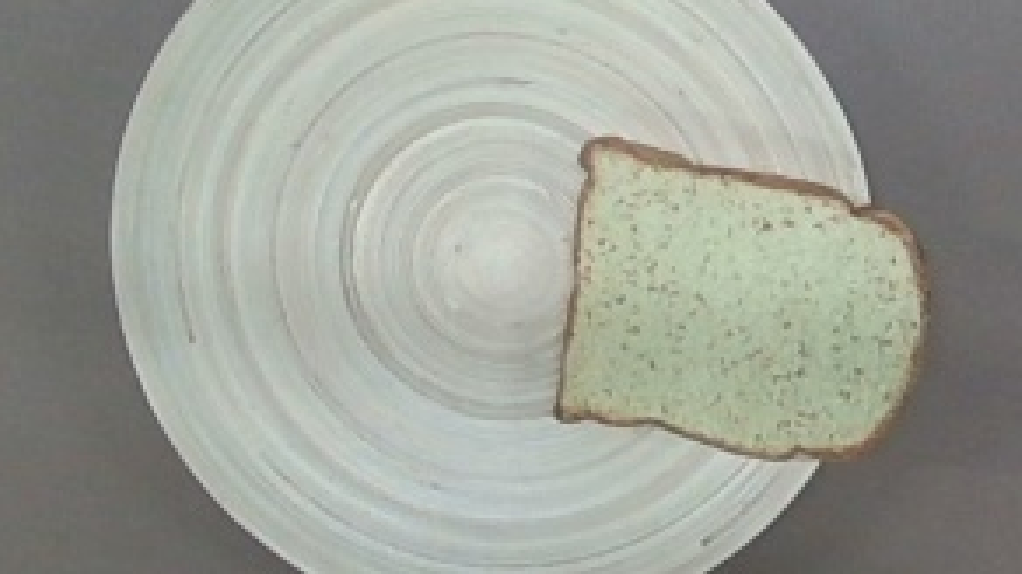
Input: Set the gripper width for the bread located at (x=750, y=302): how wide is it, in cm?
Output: 14.0cm
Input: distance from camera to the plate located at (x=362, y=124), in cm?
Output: 53.7cm
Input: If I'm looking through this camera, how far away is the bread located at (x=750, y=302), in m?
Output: 0.528m
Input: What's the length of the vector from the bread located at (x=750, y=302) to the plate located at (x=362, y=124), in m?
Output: 0.170m
